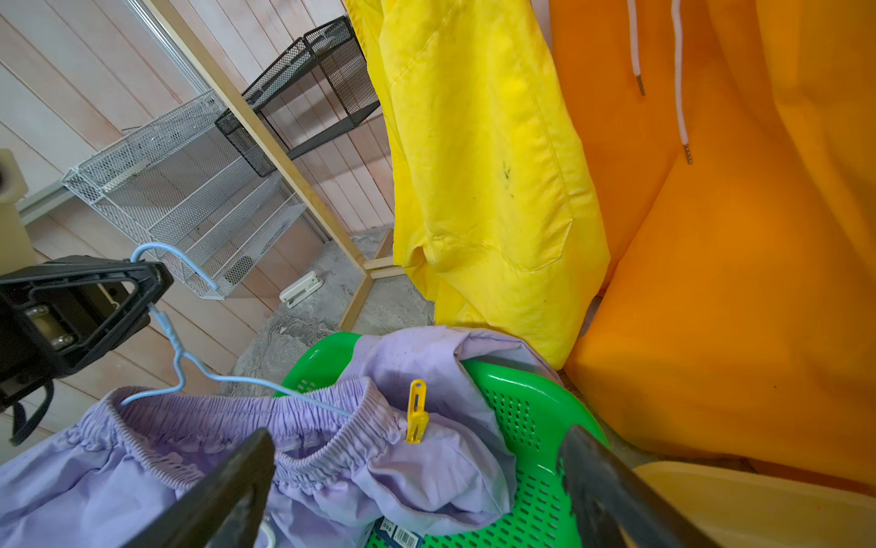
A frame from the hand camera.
Query: To get my fingers lined up with the green basket near [536, 409], which way and how far do I move sideways?
Result: right: 9.4 centimetres
Query: Along the approach direction, how far is the green basket near [536, 409] past the fingertips?
Result: 11.5 centimetres
Query: What's the distance from the claw tips to the yellow clothespin near [418, 417]?
Result: 16.0 centimetres
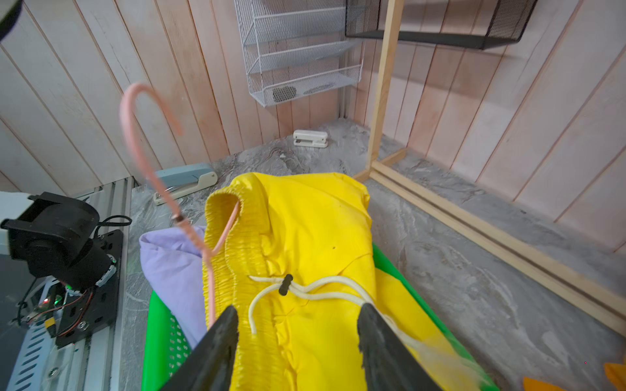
Query: To get my fingers lined up with the green perforated plastic tray near [168, 349], which way and how far do I move sideways?
Result: left: 13.5 centimetres
Query: Along the approach direction, how far is the bright yellow drawstring shorts near [301, 232] past the fingertips?
Result: 15.6 centimetres
